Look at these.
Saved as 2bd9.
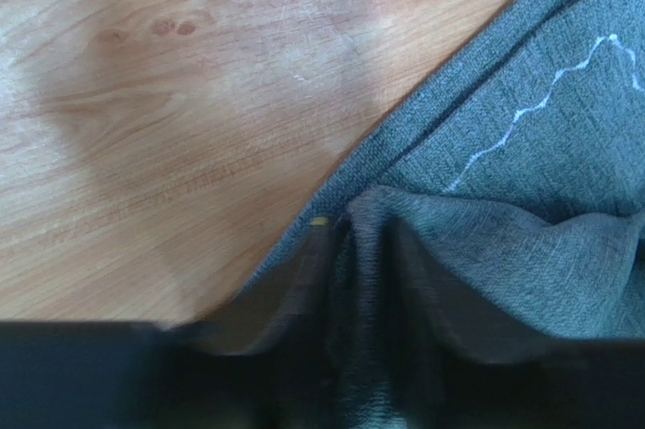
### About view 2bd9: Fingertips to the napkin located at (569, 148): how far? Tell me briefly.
The gap is 3.3 inches.

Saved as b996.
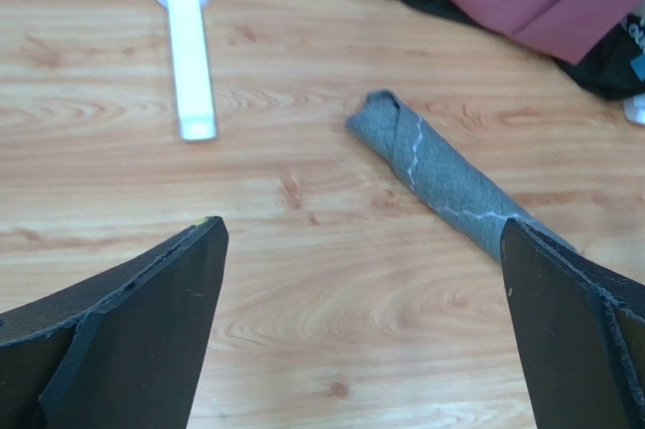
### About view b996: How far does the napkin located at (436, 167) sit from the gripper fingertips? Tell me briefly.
approx 13.2 inches

